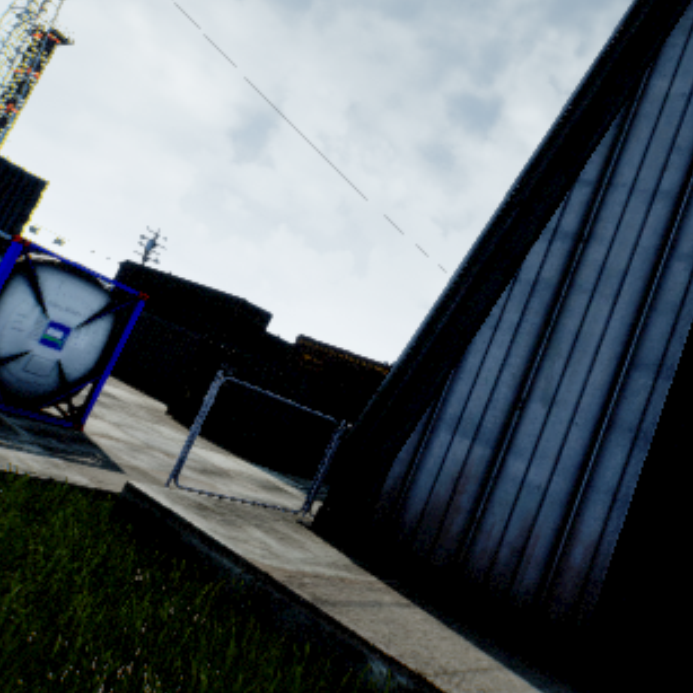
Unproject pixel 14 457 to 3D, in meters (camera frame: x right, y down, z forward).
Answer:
(-4.65, 1.52, 10.80)

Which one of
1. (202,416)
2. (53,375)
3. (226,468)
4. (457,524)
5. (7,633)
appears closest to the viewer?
(7,633)

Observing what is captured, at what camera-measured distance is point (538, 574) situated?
9.74 metres

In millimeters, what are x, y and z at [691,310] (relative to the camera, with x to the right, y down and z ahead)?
(4774, -511, 9578)

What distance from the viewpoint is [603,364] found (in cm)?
1006

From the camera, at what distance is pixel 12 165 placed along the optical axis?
26877 millimetres

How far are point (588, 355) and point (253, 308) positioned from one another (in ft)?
107

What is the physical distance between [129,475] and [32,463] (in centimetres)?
222

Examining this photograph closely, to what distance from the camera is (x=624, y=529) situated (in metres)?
9.10

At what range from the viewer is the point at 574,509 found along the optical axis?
9714 millimetres

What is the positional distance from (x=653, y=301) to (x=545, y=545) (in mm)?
3707

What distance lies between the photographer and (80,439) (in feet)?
46.8

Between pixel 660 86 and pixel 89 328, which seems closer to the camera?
pixel 660 86

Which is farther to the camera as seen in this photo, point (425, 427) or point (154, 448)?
point (154, 448)

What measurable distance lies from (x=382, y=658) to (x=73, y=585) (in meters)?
2.86

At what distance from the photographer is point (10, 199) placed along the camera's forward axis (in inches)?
1071

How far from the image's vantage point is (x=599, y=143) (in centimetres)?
1117

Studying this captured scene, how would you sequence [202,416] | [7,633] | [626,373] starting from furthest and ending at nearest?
[202,416]
[626,373]
[7,633]

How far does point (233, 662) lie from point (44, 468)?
539 centimetres

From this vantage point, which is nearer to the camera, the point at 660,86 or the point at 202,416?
the point at 660,86

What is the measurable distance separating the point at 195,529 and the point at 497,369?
4.98m

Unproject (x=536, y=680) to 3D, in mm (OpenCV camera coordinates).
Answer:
(2142, 3680, 8164)

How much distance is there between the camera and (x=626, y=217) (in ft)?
34.6
